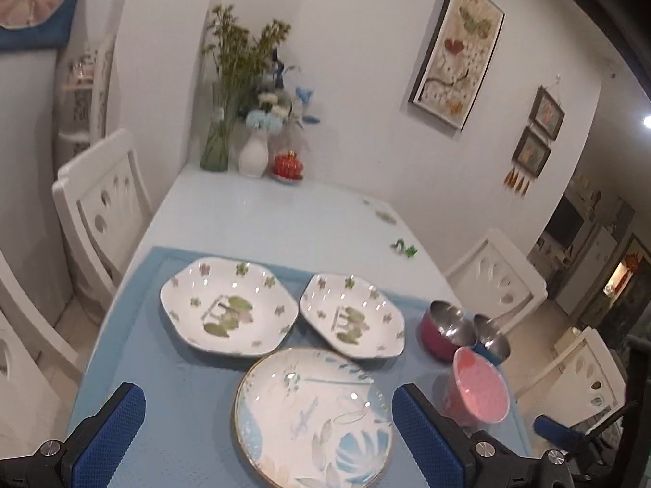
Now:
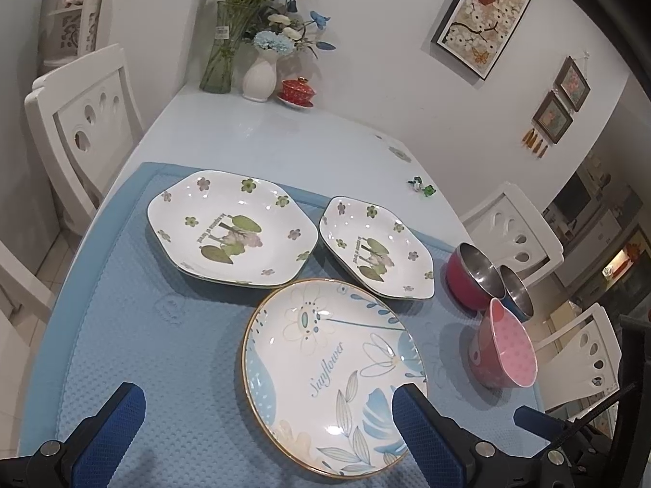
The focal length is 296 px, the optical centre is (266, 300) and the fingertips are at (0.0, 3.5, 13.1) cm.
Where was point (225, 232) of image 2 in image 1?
[223, 311]
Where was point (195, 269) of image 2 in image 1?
[199, 342]
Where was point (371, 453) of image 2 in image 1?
[341, 483]
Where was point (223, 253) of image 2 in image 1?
[222, 329]
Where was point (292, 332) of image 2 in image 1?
[276, 390]
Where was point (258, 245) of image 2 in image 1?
[250, 321]
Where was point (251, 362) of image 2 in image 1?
[242, 413]
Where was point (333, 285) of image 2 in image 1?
[310, 352]
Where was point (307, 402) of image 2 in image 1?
[287, 443]
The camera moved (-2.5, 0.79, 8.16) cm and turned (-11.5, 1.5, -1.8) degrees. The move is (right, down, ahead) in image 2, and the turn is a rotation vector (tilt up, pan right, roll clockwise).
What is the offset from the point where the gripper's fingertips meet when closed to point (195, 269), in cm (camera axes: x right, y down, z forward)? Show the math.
Match in image 1: (199, 342)
Lens distortion: too large to triangulate
Estimated depth ≈ 27.8 cm
Right of the camera ≈ -6.8 cm
Down from the camera ≈ -3.0 cm
From the fingertips = (right, down, depth) - fingertips = (-6.8, -3.0, 27.8) - (0.0, 3.5, 13.1) = (-6.8, -6.5, 14.7) cm
Is that point where the fingertips would close? no
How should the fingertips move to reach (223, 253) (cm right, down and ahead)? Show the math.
Match in image 1: (222, 329)
Lens distortion: small
With the camera's turn undone = (222, 329) rotated by (11.5, -1.5, 1.8) degrees = (214, 268)
Parallax in y = 268 - 253 = 15 px
Pixels from centre = 268 - 300 = -32 px
Depth = (focal length × move down - pixels from centre × move ahead) / parallax = (296 × 0.79 - (-32) × 8.16) / 15 = (233.84 - (-261.12)) / 15 = 494.96 / 15 = 33.0 cm
Right of the camera = (x - centre x) × depth / focal length = (223 - 266) × 33.0 / 296 = -4.8 cm
Down from the camera = (y - centre y) × depth / focal length = (253 - 300) × 33.0 / 296 = -5.2 cm
From the fingertips = (right, down, depth) - fingertips = (-4.8, -5.2, 33.0) - (0.0, 3.5, 13.1) = (-4.8, -8.7, 19.9) cm
Is that point where the fingertips would close? no
